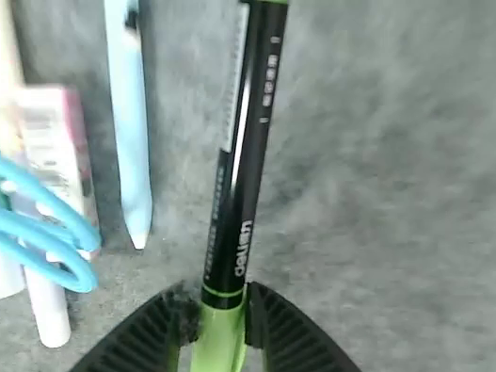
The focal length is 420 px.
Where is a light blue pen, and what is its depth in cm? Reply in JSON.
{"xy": [127, 105], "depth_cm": 14.5}
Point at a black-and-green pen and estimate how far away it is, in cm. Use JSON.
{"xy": [244, 160], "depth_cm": 10.5}
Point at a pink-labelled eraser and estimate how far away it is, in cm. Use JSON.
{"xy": [47, 141], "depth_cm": 13.9}
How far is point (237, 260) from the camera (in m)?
0.116
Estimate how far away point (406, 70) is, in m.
0.152
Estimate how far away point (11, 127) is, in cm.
14.0
